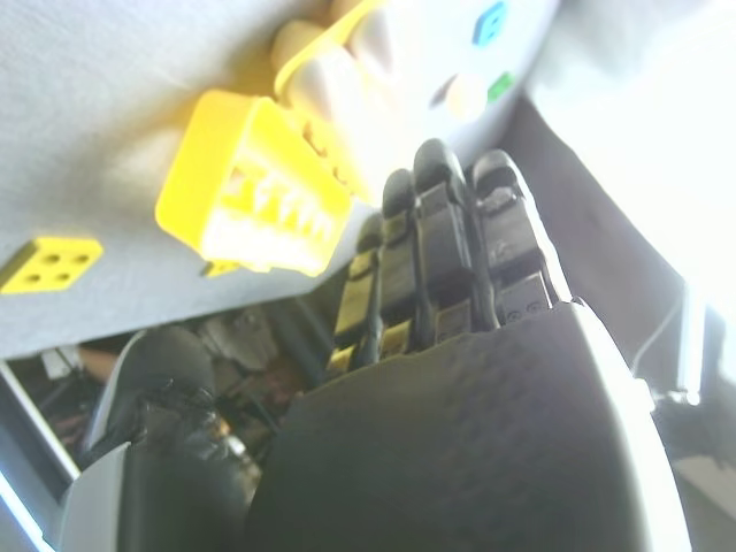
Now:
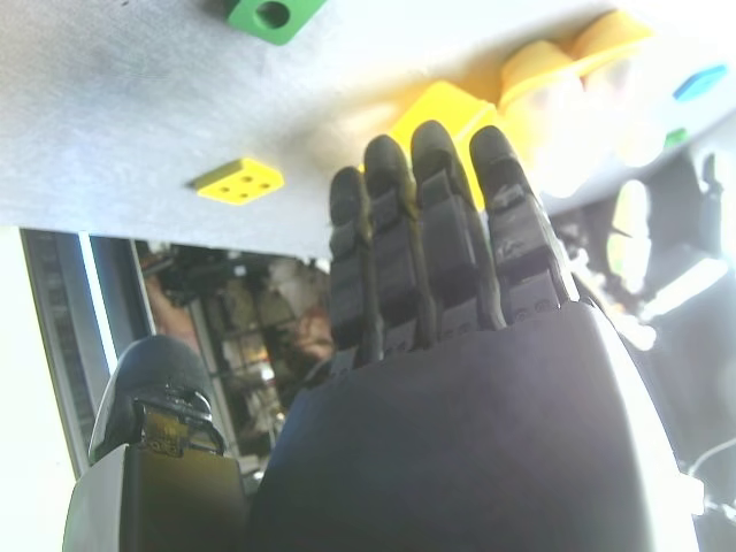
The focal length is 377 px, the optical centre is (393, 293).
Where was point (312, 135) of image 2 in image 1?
[99, 188]
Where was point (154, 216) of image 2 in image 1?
out of view
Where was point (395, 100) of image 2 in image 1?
[169, 124]
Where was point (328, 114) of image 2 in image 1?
[101, 161]
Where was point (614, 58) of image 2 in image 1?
[364, 15]
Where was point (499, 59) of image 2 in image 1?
[260, 50]
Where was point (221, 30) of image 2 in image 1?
out of view
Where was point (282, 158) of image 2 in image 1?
[82, 223]
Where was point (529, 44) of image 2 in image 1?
[282, 27]
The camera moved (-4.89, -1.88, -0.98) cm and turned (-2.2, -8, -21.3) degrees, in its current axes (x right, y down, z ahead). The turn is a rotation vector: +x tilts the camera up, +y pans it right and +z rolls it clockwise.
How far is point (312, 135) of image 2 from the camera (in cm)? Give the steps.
Same point in image 1: (99, 188)
Lens distortion: small
Without the rotation = (99, 188) rotated by (2.2, 8, 21.3) degrees = (226, 98)
Shift in x = 226 − 312 = -86 px
Pixels from centre = 226 − 393 = -167 px
Depth = (focal length × move right − pixels from centre × move ahead) ÷ shift = (377 × (-4.89) − (-167) × (-0.98)) ÷ (-86) = (-1843.53 − 163.66) ÷ (-86) = -2007.19 ÷ (-86) = 23.3 cm
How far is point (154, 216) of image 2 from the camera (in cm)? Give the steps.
Same point in image 1: out of view, so can't triangulate
Depth ≈ 27.2 cm
